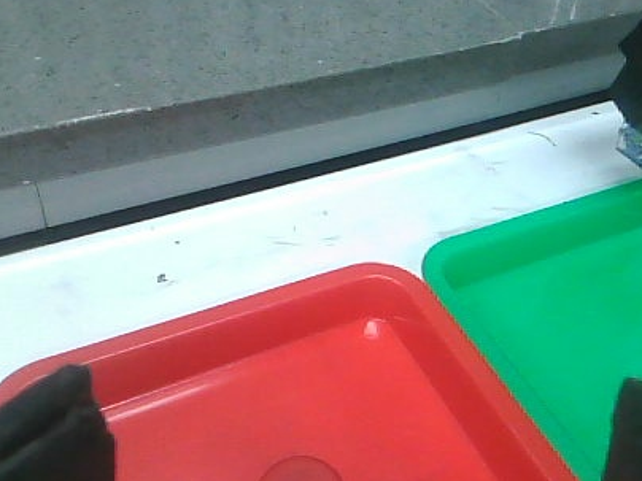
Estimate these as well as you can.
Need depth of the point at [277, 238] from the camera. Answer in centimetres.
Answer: 56.1
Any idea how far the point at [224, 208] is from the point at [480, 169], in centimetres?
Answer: 21.2
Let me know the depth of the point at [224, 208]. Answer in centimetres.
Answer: 58.5
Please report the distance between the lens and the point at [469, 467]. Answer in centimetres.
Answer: 42.0
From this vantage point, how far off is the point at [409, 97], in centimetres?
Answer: 60.3
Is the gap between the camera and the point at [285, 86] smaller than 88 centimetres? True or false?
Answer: True
